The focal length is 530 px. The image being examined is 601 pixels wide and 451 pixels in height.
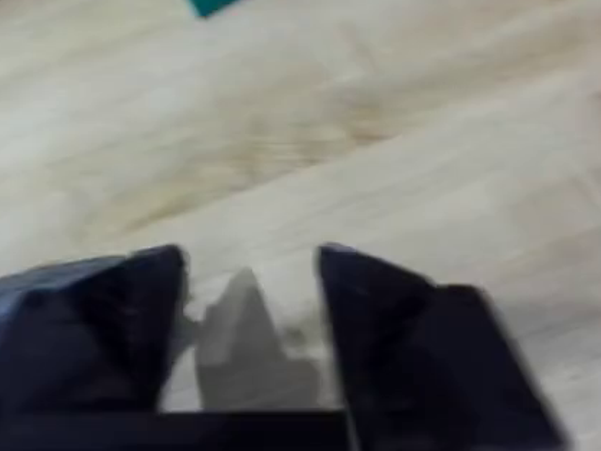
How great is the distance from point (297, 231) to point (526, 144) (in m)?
0.143

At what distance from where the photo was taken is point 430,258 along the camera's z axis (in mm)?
307

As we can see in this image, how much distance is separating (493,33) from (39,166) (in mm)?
306

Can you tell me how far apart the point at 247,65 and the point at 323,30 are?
0.056 metres

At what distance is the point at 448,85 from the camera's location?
0.336 m

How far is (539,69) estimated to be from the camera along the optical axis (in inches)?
13.23

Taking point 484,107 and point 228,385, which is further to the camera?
point 484,107

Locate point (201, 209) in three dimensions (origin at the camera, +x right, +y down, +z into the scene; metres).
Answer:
(-0.062, -0.010, 0.322)

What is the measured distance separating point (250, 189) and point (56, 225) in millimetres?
126

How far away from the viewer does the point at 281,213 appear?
12.54 inches

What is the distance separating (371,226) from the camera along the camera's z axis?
0.314 m

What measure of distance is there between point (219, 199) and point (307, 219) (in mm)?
56

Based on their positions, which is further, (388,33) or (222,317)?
(388,33)

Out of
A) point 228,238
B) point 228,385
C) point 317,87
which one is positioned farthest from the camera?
point 317,87

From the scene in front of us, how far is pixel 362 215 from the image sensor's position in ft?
1.036

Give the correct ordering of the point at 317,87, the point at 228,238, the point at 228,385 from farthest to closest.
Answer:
the point at 317,87 > the point at 228,238 > the point at 228,385

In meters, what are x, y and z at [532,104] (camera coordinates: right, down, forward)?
(0.137, -0.073, 0.330)

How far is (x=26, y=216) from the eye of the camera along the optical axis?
12.86 inches

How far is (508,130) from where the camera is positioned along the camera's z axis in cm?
32.6

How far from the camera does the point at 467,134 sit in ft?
1.072

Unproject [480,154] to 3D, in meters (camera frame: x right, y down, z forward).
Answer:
(0.105, -0.042, 0.323)

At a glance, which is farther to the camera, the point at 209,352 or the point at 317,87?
the point at 317,87

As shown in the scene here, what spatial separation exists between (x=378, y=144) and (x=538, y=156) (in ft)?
0.298
